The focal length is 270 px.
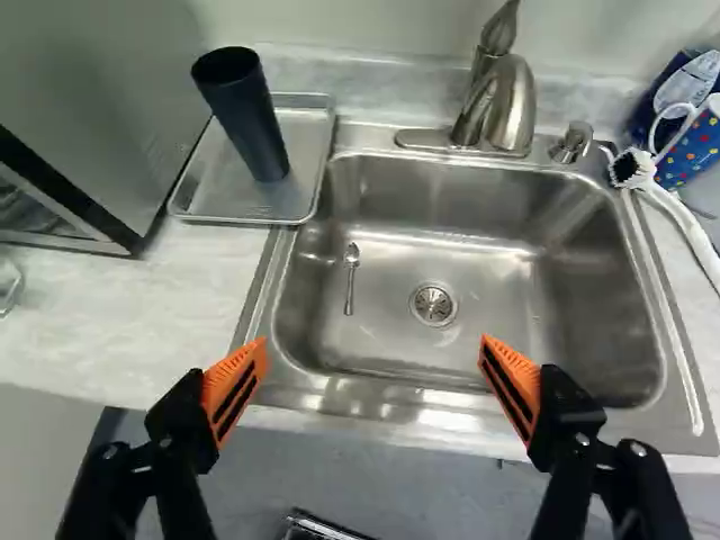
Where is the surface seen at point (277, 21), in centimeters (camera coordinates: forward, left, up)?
(46.5, 16.5, 45.9)

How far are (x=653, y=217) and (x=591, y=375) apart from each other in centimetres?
29.4

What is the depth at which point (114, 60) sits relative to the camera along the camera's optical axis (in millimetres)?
314

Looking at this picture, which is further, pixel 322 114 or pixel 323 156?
pixel 322 114

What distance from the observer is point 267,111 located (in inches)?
14.81

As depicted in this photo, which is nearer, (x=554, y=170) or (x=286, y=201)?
(x=286, y=201)

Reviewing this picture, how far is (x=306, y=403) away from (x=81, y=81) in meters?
0.445

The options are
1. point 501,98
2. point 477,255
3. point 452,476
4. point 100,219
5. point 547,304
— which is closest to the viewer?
point 501,98

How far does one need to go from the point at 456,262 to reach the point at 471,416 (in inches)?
15.45

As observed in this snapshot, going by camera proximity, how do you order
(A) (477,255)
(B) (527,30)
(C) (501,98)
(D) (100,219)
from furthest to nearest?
1. (A) (477,255)
2. (B) (527,30)
3. (D) (100,219)
4. (C) (501,98)

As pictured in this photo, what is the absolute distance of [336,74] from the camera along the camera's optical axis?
50.7cm

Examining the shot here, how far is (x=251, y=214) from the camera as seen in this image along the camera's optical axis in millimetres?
441

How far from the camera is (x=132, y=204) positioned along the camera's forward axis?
14.36 inches

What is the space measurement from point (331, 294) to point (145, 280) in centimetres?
32.4

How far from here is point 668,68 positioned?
415 millimetres

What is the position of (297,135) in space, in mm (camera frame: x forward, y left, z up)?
(523, 143, 285)

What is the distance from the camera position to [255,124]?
1.230 ft

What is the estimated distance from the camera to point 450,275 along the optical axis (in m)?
0.637

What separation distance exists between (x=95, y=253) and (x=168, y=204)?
13.5 centimetres

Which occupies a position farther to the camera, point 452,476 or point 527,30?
point 452,476

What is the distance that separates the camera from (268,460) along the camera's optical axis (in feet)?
3.252

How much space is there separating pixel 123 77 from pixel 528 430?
1.796ft

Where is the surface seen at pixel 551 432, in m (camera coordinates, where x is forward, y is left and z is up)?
(0.111, -0.075, -0.063)
